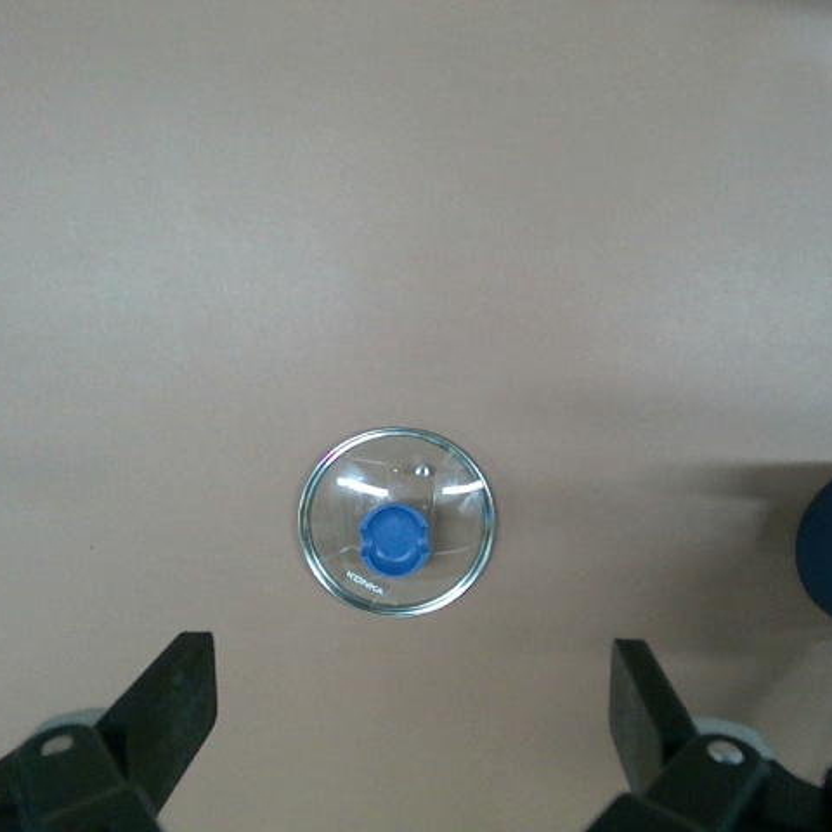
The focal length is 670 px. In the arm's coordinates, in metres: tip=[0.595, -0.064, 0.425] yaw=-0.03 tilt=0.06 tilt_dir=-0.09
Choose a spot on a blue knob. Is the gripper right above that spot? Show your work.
Blue knob: at (394, 529)
Spot straight below the gripper: (418, 450)
Error right in the image ~ -0.019 m
Error up in the image ~ -0.055 m
Image right, in the arm's axes = (cos(yaw), sin(yaw)) = (cos(-0.03), sin(-0.03)) = (1.000, -0.030)
Image up, in the arm's axes = (-sin(yaw), cos(yaw)) = (0.030, 1.000)
Move = error right * image right + error up * image up = -0.019 * (1.000, -0.030) + (-0.055) * (0.030, 1.000) = (-0.021, -0.054) m
New position = tip + move = (0.595, -0.064) + (-0.021, -0.054) = (0.574, -0.118) m
Distance to move = sqrt((-0.021)**2 + (-0.054)**2) = 0.058 m
Lined up (within 0.02 m)? 0.058 >= 0.02, so no
